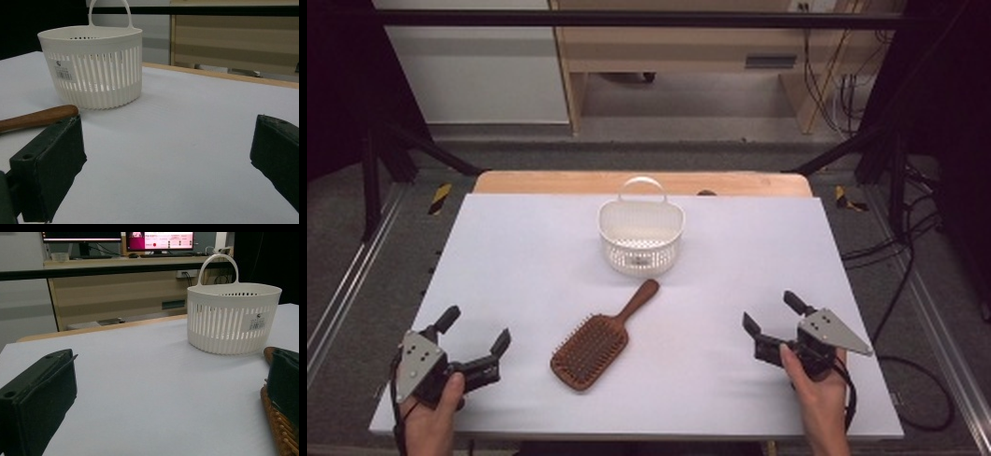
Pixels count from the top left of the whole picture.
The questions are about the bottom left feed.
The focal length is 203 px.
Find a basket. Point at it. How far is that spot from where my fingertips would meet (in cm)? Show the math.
Where the fingertips would meet: pixel (166, 357), depth ≈ 11.4 cm
Basket: pixel (232, 317), depth ≈ 30.8 cm
Forward = object depth - fingertip depth = 30.8 - 11.4 = 19.4 cm
Right of the fingertips ≈ 11.7 cm
Down from the fingertips ≈ -4.8 cm
Total distance = √(forward² + right² + down²) = √(19.4² + 11.7² + (-4.8)²) = 23.2 cm
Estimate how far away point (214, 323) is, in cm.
32.1
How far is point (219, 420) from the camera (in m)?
0.210
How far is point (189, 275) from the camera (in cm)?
159.5
